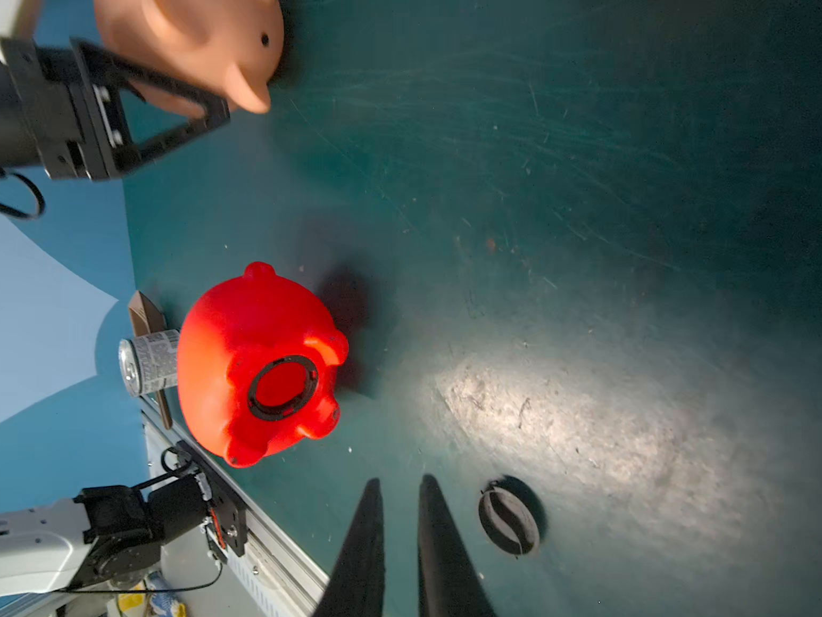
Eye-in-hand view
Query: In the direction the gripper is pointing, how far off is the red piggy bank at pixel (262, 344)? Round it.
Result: ~0.11 m.
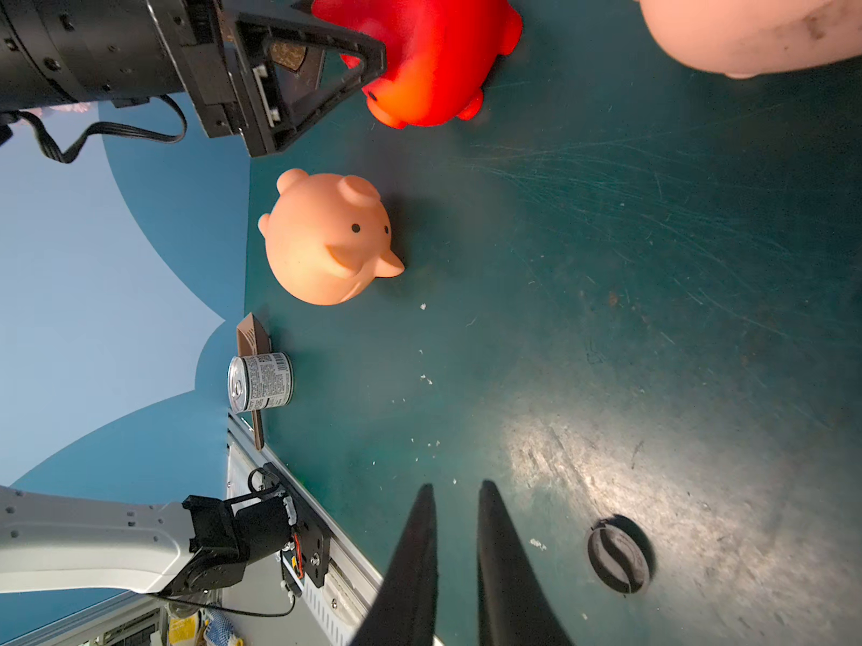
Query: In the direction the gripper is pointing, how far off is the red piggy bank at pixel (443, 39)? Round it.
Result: ~0.21 m.
